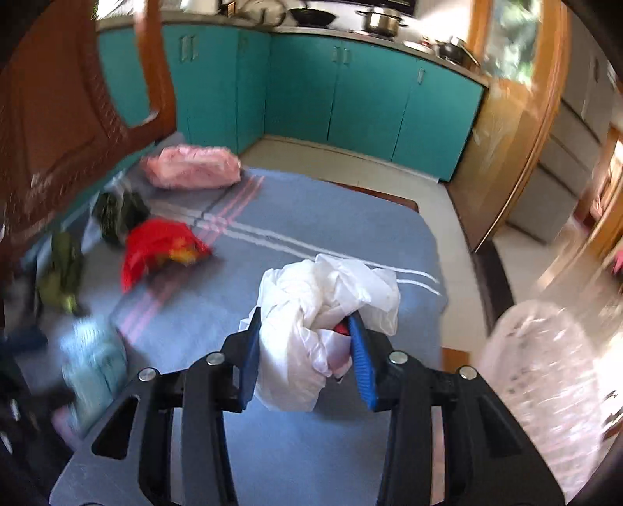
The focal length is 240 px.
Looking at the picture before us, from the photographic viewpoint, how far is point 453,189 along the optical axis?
1287 millimetres

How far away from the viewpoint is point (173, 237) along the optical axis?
0.18 m

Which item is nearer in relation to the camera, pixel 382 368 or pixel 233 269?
pixel 382 368

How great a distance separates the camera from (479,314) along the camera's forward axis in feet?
2.38

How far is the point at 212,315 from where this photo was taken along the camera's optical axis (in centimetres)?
17.0

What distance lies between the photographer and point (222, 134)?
98.2cm

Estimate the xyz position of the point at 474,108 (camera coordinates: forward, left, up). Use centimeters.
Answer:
(95.7, -96.8, 84.1)

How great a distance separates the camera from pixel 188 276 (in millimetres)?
191

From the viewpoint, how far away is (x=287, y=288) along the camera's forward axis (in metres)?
0.11

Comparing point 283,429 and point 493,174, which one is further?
point 493,174

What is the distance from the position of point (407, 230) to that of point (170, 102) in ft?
1.27

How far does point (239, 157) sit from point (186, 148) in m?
1.08

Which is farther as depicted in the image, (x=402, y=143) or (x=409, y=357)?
(x=402, y=143)

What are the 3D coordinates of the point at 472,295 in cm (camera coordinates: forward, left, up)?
(79.0, -66.2, -17.1)

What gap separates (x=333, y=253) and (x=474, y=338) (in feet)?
2.52

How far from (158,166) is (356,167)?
1.26 meters

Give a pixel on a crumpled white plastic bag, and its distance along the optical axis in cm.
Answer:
(323, 308), 10.4 cm

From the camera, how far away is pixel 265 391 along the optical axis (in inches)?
3.67
